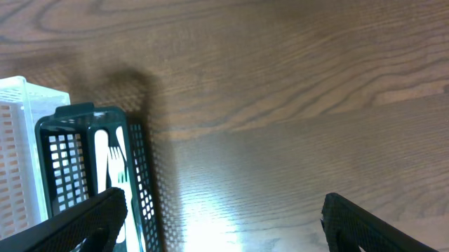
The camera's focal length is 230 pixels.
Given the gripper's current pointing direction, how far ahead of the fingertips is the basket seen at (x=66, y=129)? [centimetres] 23.3 centimetres ahead.
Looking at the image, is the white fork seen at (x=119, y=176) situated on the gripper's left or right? Left!
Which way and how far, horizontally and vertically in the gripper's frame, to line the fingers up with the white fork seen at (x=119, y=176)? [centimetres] It's 17.0 centimetres left and 15.9 centimetres down in the gripper's frame.
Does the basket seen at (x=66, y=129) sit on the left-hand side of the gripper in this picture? yes
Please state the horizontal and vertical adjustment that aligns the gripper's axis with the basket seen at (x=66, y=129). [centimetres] The sideways and vertical offset from the gripper's axis to the basket seen at (x=66, y=129) is 23.7 centimetres left and 7.7 centimetres down.
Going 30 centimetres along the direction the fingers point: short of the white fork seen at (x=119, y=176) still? no
